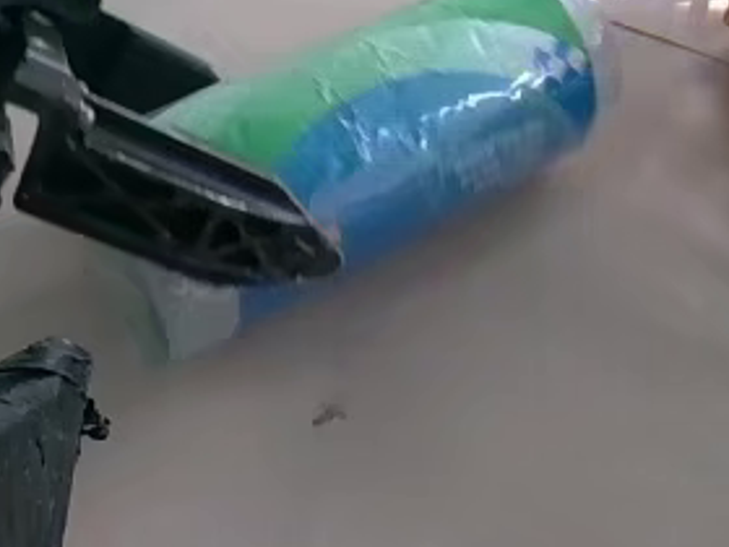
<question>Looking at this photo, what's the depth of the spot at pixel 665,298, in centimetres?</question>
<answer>26.7 centimetres</answer>
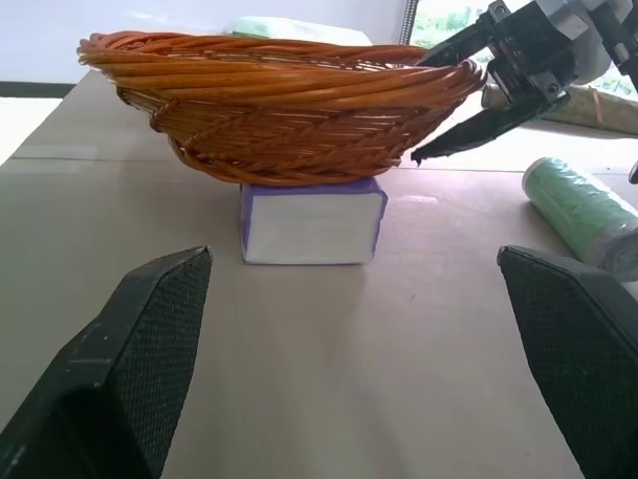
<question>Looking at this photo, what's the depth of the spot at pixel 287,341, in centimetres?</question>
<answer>22.0 centimetres</answer>
